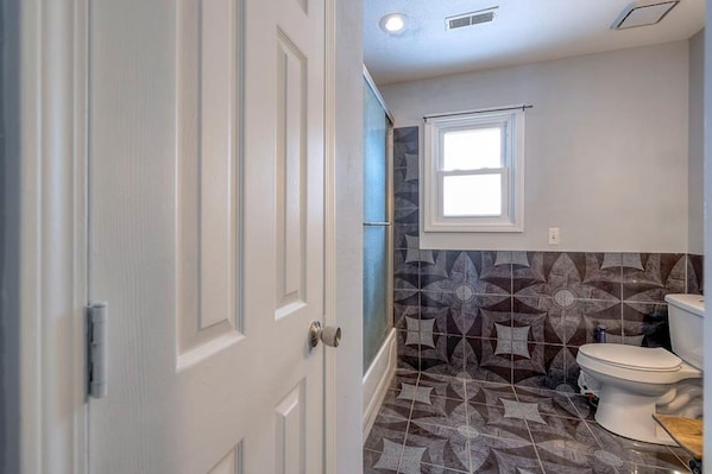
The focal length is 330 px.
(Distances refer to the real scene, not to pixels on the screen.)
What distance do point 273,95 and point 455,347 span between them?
8.15 ft

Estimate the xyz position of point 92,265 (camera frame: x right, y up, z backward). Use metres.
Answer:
(-0.23, -0.02, -0.28)

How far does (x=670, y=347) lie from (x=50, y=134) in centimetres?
305

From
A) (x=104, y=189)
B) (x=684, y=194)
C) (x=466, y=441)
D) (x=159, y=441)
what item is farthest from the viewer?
(x=684, y=194)

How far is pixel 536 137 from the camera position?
2.48 metres

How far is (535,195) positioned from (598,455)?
1616mm

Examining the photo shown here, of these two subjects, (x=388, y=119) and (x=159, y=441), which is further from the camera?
(x=388, y=119)

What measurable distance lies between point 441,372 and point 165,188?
2.70 metres

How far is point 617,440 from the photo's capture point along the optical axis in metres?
1.86

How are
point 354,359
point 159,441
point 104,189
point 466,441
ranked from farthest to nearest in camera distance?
point 466,441 > point 354,359 > point 159,441 > point 104,189

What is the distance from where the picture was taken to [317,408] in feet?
2.65

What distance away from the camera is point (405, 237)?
275 centimetres

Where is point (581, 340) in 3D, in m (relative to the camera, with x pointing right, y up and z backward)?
(1.58, -0.73, -2.37)

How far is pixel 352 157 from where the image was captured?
3.57 ft

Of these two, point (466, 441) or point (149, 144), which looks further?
point (466, 441)

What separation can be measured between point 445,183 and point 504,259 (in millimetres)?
743

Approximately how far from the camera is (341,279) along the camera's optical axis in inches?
39.6

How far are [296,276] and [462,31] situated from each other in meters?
2.11

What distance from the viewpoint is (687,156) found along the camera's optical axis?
221 centimetres

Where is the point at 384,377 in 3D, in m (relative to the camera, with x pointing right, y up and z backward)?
(0.20, -1.00, -2.36)

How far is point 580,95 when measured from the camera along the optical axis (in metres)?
2.39

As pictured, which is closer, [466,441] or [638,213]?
[466,441]

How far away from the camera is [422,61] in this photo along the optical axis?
2444 mm
